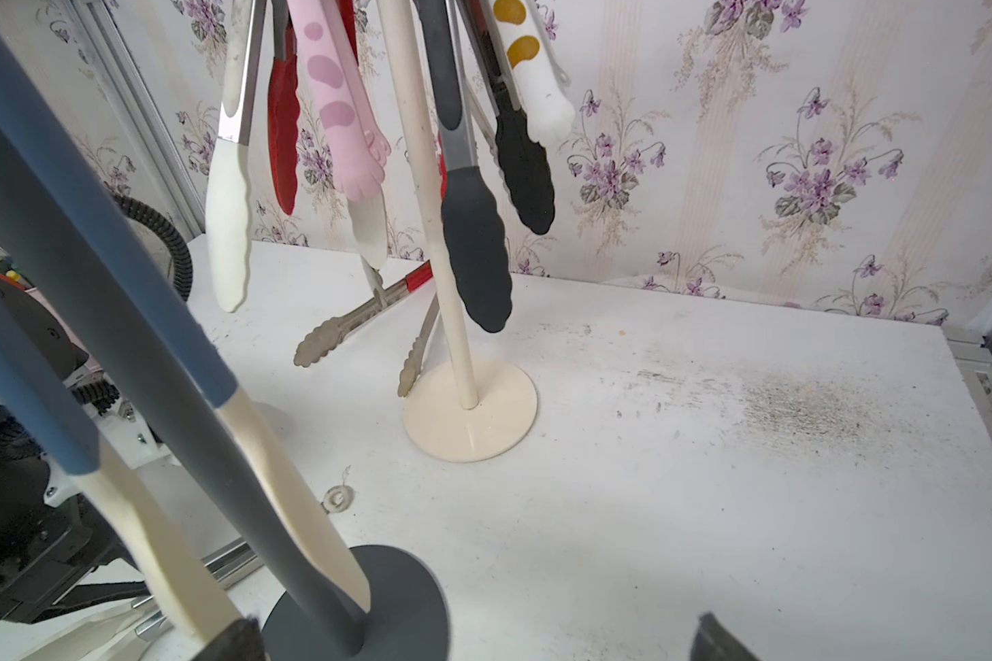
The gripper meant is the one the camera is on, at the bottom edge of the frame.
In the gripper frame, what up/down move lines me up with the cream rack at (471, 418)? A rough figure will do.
Go 0.15 m down.
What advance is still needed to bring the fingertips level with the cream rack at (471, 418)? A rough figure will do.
Close to 0.34 m.
